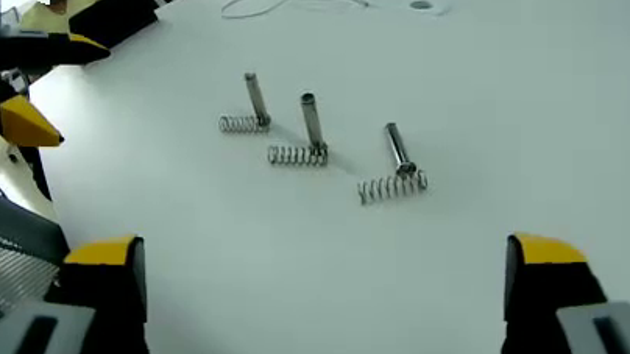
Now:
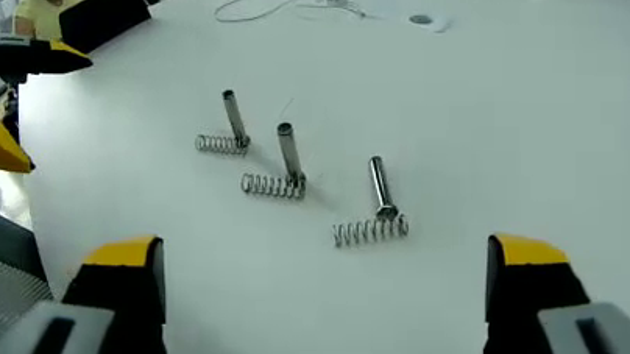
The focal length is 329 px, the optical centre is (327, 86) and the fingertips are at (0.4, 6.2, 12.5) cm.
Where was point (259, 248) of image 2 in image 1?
[288, 212]
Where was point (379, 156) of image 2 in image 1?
[393, 123]
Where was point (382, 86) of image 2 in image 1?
[390, 65]
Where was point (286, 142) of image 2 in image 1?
[309, 112]
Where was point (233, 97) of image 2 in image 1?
[254, 79]
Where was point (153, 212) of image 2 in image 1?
[179, 193]
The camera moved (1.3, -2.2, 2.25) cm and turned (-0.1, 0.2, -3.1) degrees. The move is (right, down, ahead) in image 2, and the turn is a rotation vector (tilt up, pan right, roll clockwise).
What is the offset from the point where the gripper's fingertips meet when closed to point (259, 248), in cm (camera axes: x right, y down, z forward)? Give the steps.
Same point in image 1: (288, 212)
Lens distortion: too large to triangulate
Depth ≈ 21.0 cm
Right of the camera ≈ -4.8 cm
Down from the camera ≈ 11.6 cm
Offset = (right, down, depth) - fingertips = (-4.8, 11.6, 21.0) - (0.4, 6.2, 12.5) = (-5.2, 5.4, 8.5) cm
Between the fingers? no
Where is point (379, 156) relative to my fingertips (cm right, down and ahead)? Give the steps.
Same point in image 1: (393, 123)
Lens distortion: small
Corrected for the turn = (393, 123) rotated by (0.1, -0.2, 3.1) degrees = (390, 126)
Parallax in y = 126 - 156 = -30 px
Pixels from centre = 126 - 86 = 40 px
Depth = (focal length * move down - pixels from centre * move ahead) / parallax = (329 * (-2.2) - 40 * 2.25) / (-30) = (-723.8 - 90) / (-30) = -813.8 / (-30) = 27.1 cm
Right of the camera ≈ 4.5 cm
Down from the camera ≈ 6.0 cm
Offset = (right, down, depth) - fingertips = (4.5, 6.0, 27.1) - (0.4, 6.2, 12.5) = (4.1, -0.2, 14.6) cm
Between the fingers? no
